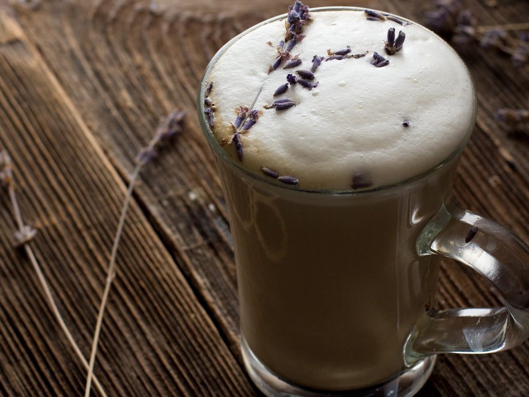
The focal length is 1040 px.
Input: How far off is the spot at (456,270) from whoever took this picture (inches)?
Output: Approx. 16.3 in.
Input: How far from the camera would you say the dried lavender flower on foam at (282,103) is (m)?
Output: Approx. 0.295 m.
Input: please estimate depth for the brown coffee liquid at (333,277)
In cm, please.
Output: Approx. 31.5 cm.
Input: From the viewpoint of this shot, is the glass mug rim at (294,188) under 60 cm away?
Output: Yes.
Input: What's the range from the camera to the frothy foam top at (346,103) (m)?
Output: Approx. 0.291 m.
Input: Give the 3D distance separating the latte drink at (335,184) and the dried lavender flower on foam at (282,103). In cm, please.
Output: Approx. 3.0 cm.
